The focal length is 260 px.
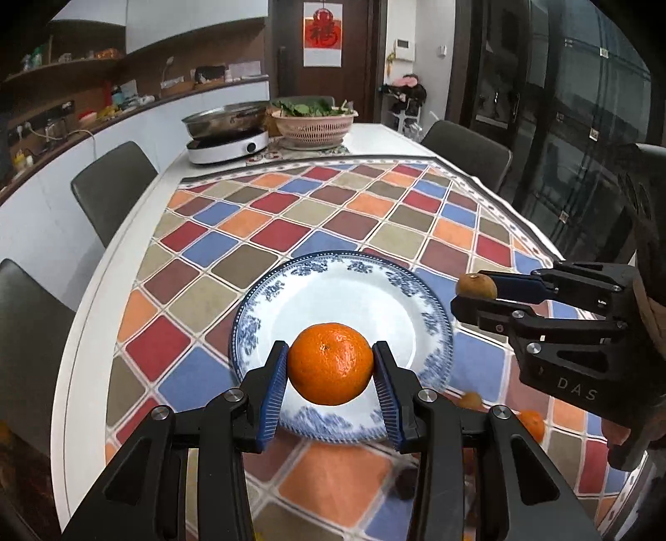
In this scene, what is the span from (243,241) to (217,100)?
1627mm

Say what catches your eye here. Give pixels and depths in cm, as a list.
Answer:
- orange tangerine (330, 363): 10.1 cm
- empty blue-and-white plate (354, 291): 28.4 cm
- pan (226, 123): 52.1 cm
- small brown fruit (470, 400): 17.5 cm

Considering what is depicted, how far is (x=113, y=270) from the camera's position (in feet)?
1.018

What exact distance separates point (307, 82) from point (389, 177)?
1.909 m

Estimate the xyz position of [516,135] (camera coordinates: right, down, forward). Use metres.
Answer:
(1.121, -0.892, 1.040)

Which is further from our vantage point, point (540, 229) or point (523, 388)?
point (540, 229)

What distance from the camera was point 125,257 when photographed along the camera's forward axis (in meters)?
0.331

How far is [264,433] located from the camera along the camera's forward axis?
0.216 feet

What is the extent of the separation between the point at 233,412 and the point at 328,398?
0.143ft

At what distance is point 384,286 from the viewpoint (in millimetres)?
286

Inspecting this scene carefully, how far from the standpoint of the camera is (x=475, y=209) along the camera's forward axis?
448mm

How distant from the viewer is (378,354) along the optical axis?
108mm

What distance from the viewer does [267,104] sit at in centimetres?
55.9

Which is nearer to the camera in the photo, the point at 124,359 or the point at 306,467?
the point at 306,467

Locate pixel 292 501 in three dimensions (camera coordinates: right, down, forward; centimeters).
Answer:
(-2.9, 16.5, 13.9)

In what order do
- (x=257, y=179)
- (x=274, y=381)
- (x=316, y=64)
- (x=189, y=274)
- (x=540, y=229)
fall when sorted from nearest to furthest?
1. (x=274, y=381)
2. (x=189, y=274)
3. (x=257, y=179)
4. (x=540, y=229)
5. (x=316, y=64)

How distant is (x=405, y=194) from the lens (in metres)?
0.466

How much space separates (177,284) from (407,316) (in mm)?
283
